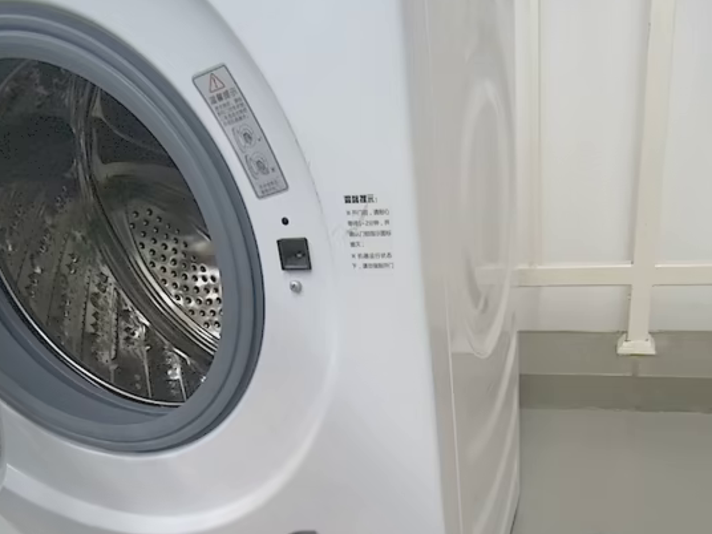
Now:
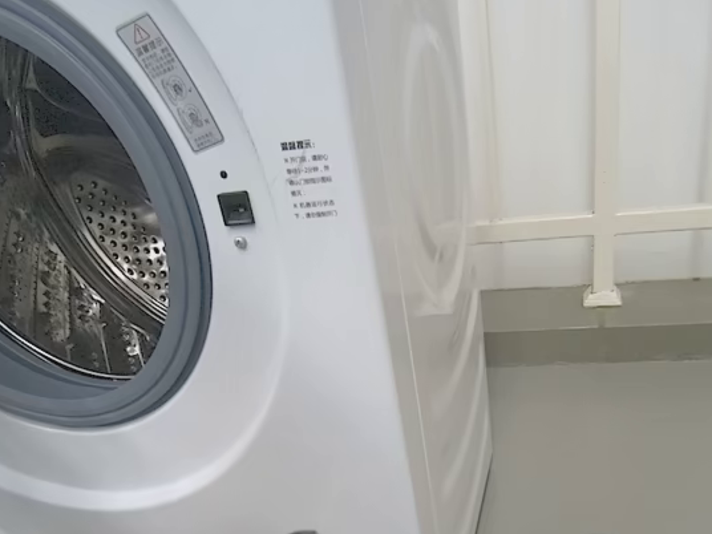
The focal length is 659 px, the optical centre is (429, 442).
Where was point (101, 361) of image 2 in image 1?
[143, 384]
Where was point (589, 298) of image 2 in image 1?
[623, 345]
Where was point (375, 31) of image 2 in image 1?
[441, 91]
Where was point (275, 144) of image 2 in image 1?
[338, 196]
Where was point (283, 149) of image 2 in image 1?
[346, 202]
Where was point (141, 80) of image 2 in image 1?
[212, 126]
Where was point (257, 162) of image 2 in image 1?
[319, 212]
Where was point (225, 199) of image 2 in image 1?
[284, 245]
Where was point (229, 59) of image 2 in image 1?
[301, 112]
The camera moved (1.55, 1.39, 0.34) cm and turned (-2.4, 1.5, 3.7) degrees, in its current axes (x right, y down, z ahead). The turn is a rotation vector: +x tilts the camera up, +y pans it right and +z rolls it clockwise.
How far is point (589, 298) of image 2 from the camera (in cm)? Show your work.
Same point in image 1: (623, 345)
Lens distortion: small
With the camera's turn undone = (623, 345) rotated by (2.4, -1.5, -3.7) degrees = (598, 306)
Parallax in x = 598 - 589 = 9 px, too small to triangulate
Estimated depth ~ 121.0 cm
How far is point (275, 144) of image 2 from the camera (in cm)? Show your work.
Same point in image 1: (338, 196)
Lens distortion: small
With the camera's turn undone = (338, 196) rotated by (2.4, -1.5, -3.7) degrees = (302, 170)
Parallax in x = 302 - 275 = 27 px
Pixels from centre = 302 - 429 = -127 px
Depth = (focal length * move right - pixels from centre * move ahead) / parallax = (659 * 1.55 - (-127) * 0.34) / 27 = (1021.45 - (-43.18)) / 27 = 1064.63 / 27 = 39.4 cm
